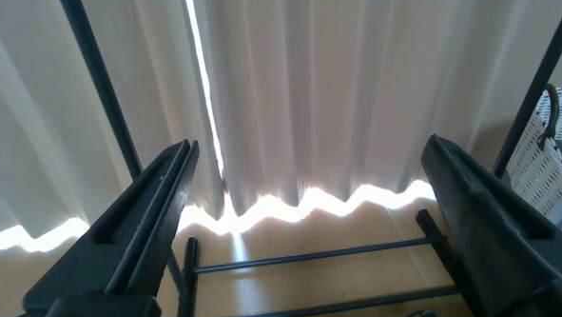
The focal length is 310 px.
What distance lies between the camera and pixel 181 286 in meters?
0.738

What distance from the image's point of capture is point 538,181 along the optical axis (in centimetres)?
53.8

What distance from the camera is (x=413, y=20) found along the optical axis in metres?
0.712

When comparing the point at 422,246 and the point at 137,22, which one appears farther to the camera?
the point at 422,246

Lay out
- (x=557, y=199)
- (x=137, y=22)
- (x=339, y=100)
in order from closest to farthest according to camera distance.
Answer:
(x=557, y=199) → (x=137, y=22) → (x=339, y=100)

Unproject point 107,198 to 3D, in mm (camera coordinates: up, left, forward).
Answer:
(-122, 532, 953)

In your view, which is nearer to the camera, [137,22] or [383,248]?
[137,22]

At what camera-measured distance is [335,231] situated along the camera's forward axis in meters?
0.947

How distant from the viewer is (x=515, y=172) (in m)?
0.610

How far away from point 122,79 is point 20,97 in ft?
0.842

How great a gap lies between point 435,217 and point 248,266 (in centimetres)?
59.2

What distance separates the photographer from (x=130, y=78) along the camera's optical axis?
0.725 meters

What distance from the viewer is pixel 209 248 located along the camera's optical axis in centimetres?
92.5

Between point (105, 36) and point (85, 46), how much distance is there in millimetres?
332

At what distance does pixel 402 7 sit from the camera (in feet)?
2.278

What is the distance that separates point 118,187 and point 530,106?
1035 millimetres

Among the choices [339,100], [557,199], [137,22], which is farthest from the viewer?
[339,100]

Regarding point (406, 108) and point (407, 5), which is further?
point (406, 108)

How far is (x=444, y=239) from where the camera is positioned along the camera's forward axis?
87.6 centimetres

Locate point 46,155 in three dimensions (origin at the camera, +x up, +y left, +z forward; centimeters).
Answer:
(0.8, 64.6, 85.3)

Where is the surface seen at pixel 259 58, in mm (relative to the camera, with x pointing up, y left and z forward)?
(235, 51, 726)

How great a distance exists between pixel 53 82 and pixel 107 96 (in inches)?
16.69

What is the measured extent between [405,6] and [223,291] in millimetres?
830
